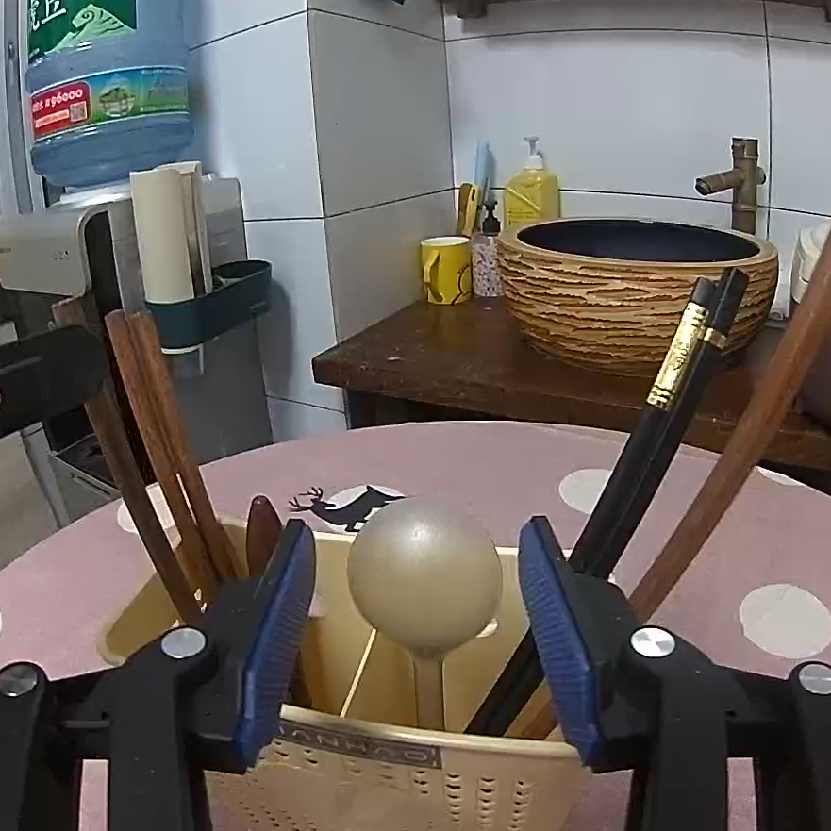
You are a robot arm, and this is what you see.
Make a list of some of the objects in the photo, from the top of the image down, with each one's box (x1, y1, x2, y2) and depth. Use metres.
- yellow pump bottle: [504, 136, 560, 229], 0.938 m
- bronze faucet: [696, 138, 767, 235], 0.733 m
- brown wash basin: [498, 219, 778, 374], 0.583 m
- yellow mug: [421, 236, 473, 305], 0.946 m
- black chopstick: [466, 268, 748, 737], 0.148 m
- brown wooden chopstick: [130, 312, 246, 580], 0.188 m
- beige ladle: [347, 498, 503, 730], 0.118 m

